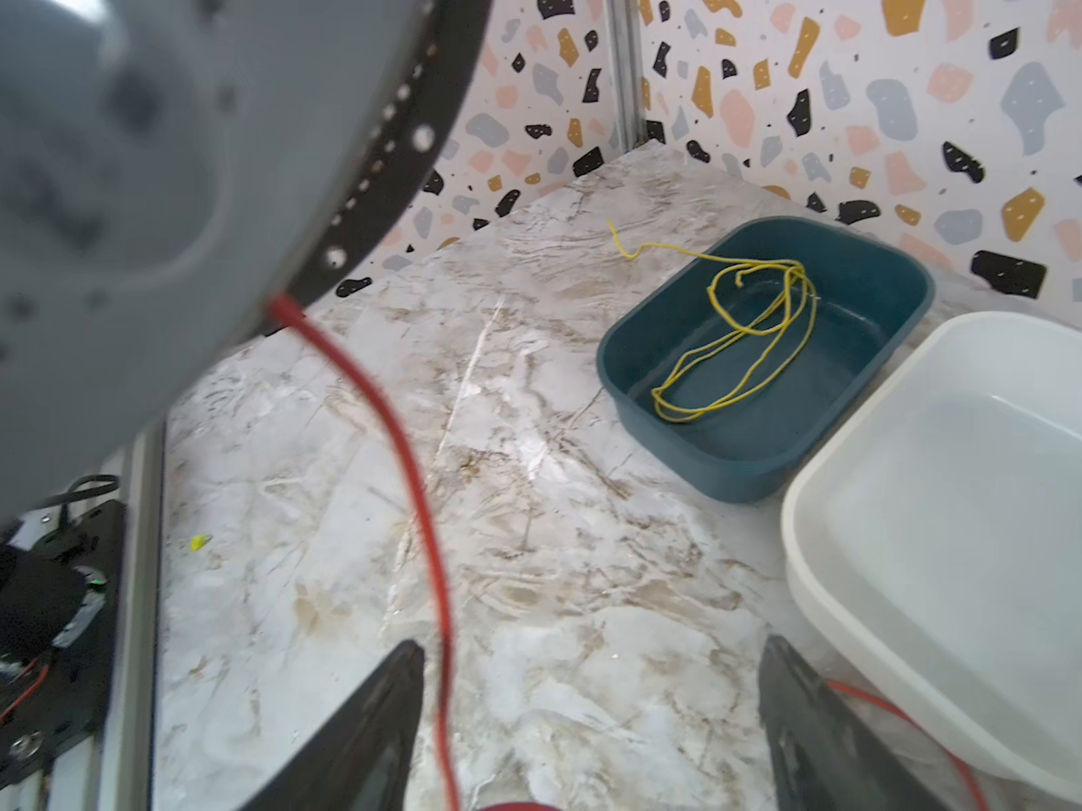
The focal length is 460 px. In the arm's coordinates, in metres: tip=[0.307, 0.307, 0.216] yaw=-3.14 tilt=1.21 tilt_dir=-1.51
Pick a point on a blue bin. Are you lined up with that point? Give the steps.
Blue bin: at (775, 418)
Going straight down, the gripper lands at: (645, 775)
Gap right in the image ≈ 0.119 m
Gap up in the image ≈ 0.204 m
Image right, in the arm's axes = (cos(yaw), sin(yaw)) = (cos(-3.14), sin(-3.14)) = (-1.000, -0.002)
Image up, in the arm's axes = (-sin(yaw), cos(yaw)) = (0.002, -1.000)
Move = gap right × image right + gap up × image up = 0.119 × (-1.000, -0.002) + 0.204 × (0.002, -1.000) = (-0.119, -0.204) m
Target = tip + move = (0.307, 0.307) + (-0.119, -0.204) = (0.188, 0.103) m
Distance to move = √((-0.119)² + (-0.204)²) = 0.236 m
Lined up (within 0.02 m)? 0.236 ≥ 0.02, so no
